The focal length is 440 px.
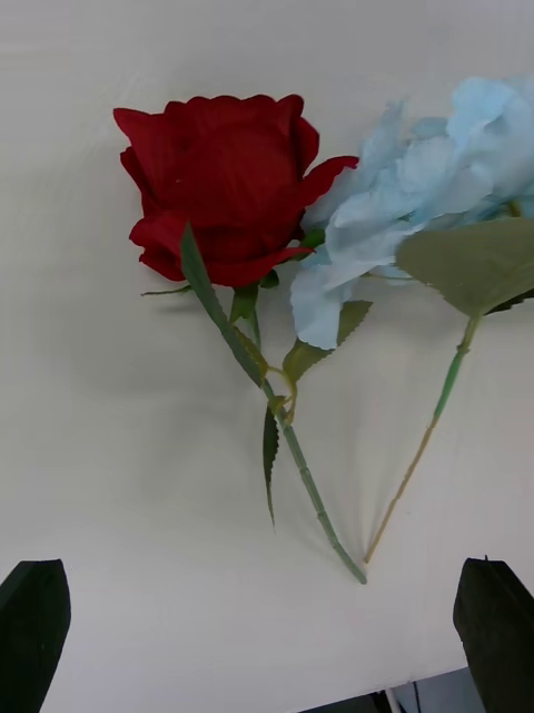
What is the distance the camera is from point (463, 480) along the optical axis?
0.303 m

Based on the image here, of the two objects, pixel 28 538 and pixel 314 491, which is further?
pixel 314 491

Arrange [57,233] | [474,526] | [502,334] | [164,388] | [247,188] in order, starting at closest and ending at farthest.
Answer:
[247,188]
[57,233]
[164,388]
[502,334]
[474,526]

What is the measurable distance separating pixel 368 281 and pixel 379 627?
26.7 centimetres

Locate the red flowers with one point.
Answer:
(217,183)

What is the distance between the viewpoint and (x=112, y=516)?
0.801ft

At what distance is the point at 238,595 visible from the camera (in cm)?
28.5

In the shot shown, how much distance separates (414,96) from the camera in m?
0.213

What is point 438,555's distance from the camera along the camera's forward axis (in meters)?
0.321

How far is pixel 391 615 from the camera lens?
0.329m

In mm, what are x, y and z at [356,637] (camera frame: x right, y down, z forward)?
(70, 213, 327)

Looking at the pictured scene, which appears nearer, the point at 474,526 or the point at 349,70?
the point at 349,70

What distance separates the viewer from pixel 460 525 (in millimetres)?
317

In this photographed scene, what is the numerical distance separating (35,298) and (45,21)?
0.362 feet

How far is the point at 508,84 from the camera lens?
187mm

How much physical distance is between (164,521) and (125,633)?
86 millimetres

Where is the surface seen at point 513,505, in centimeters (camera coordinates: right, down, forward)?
(18.7, 11.2, 32.5)

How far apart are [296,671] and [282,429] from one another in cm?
20.6
